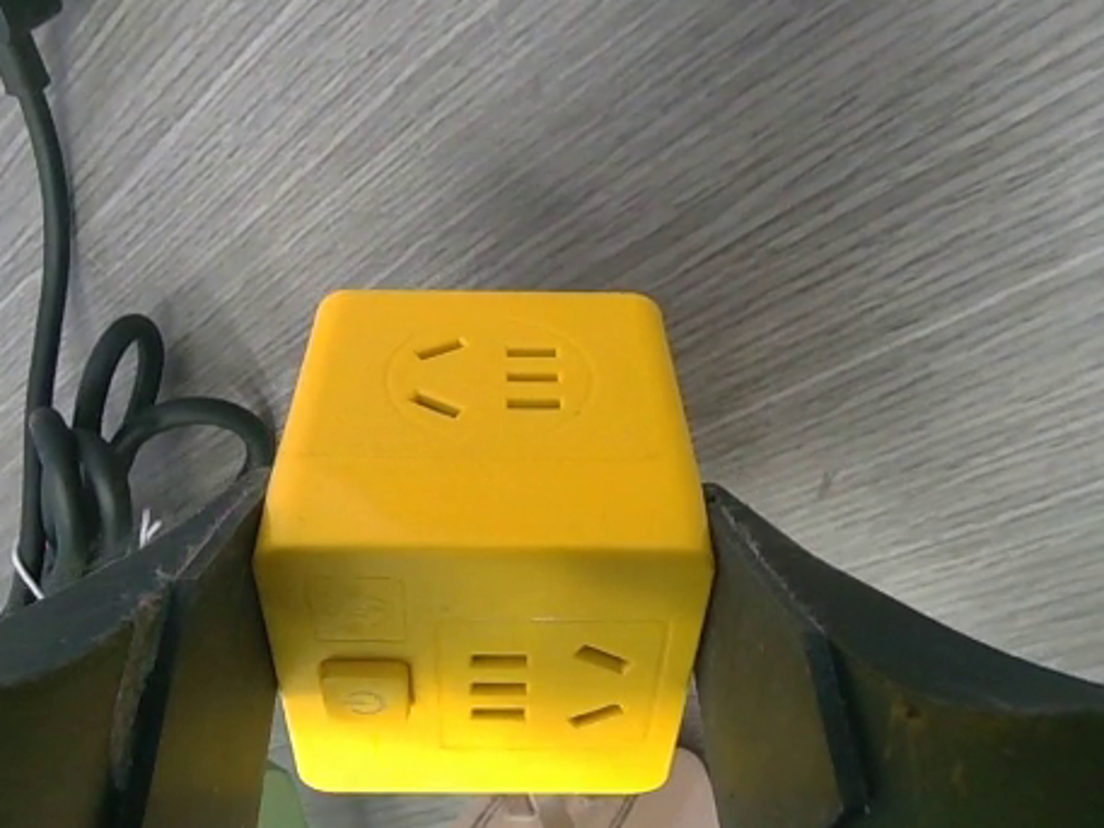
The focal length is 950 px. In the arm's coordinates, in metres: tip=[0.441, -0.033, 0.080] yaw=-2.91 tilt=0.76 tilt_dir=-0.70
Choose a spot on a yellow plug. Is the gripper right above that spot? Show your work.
Yellow plug: pixel (484, 554)
Where the gripper would land: (493, 499)
Gap right in the image ≈ 0.017 m
Gap up in the image ≈ 0.007 m (as if seen from straight overhead; perspective puts the point's pixel below the landing spot)
Image right, in the arm's axes = (cos(yaw), sin(yaw)) = (cos(-2.91), sin(-2.91)) = (-0.973, -0.230)
Image up, in the arm's axes = (-sin(yaw), cos(yaw)) = (0.230, -0.973)
Move = gap right * image right + gap up * image up = 0.017 * (-0.973, -0.230) + 0.007 * (0.230, -0.973) = (-0.015, -0.011) m
Goal = tip + move = (0.441, -0.033) + (-0.015, -0.011) = (0.426, -0.044) m
Length of the move = sqrt((-0.015)^2 + (-0.011)^2) = 0.019 m
Lined up (within 0.02 m)? 0.019 < 0.02, so yes
